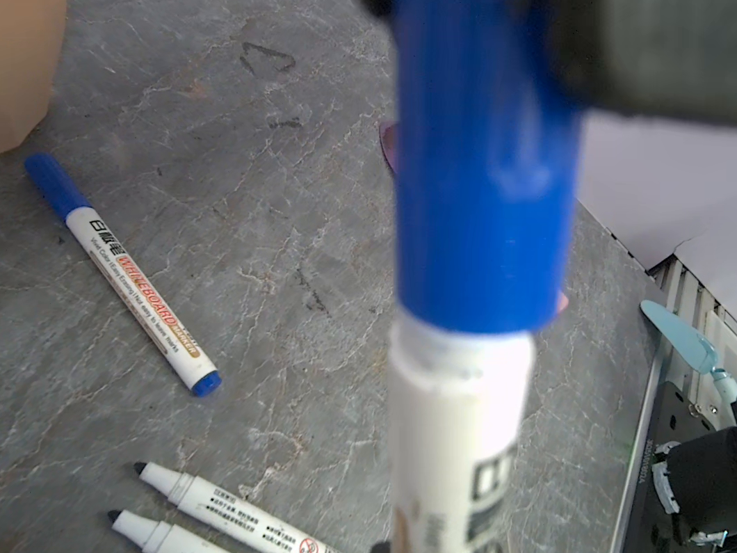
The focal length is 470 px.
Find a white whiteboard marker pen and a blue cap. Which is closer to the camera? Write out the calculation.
White whiteboard marker pen: at (199, 499), depth ≈ 19.4 cm
Blue cap: at (46, 172), depth ≈ 22.5 cm
Comparison: 19.4 < 22.5
Closer to the camera: white whiteboard marker pen
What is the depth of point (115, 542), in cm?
18.3
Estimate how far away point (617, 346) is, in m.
0.433
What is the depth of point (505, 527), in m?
0.280
